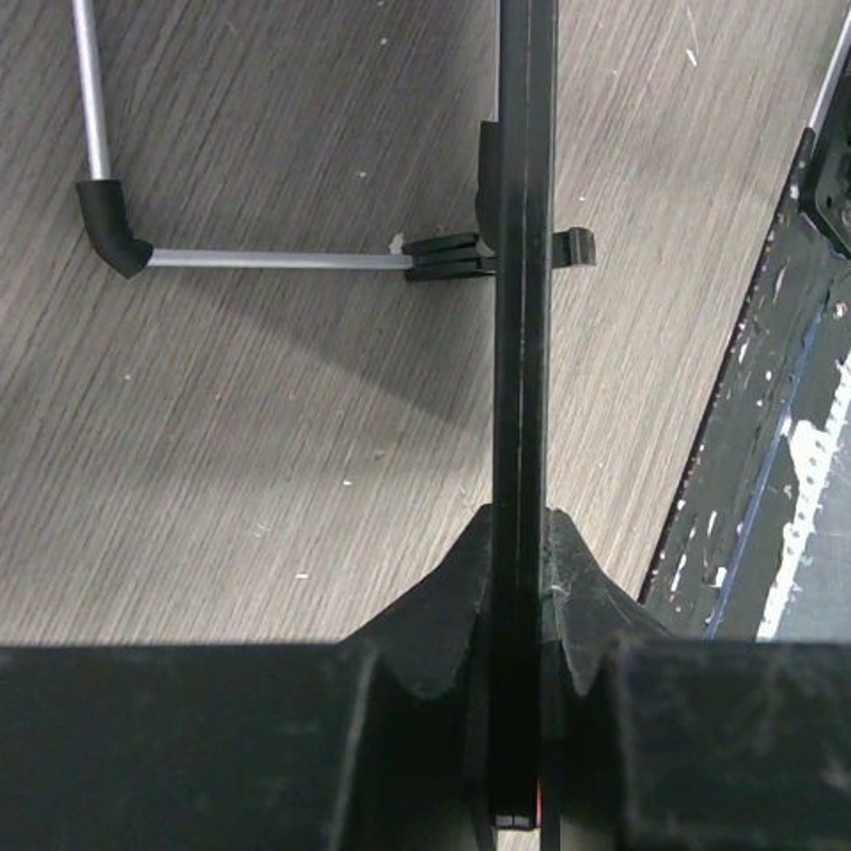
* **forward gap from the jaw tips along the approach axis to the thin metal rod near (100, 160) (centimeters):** 10
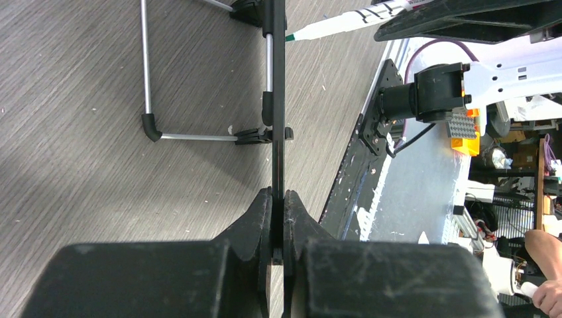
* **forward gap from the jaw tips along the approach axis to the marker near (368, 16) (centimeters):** 8
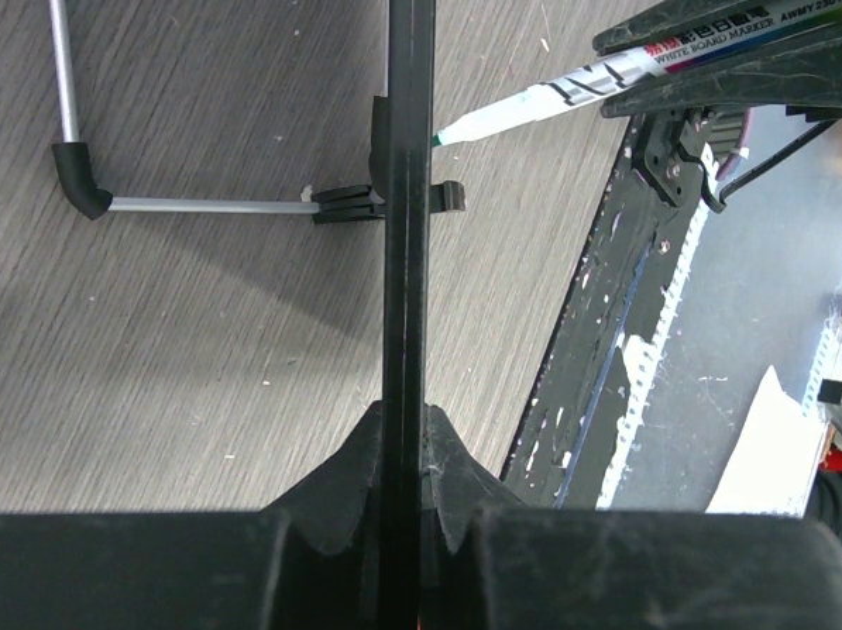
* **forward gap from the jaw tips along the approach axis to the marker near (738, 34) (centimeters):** 8
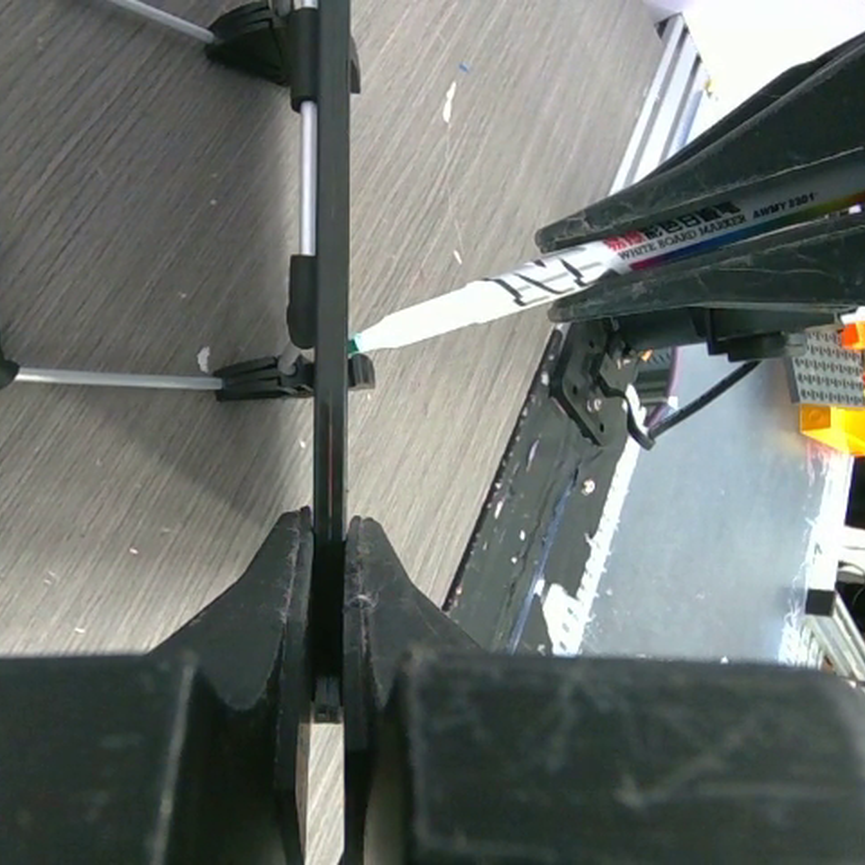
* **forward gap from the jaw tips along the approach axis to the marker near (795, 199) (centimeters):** 6
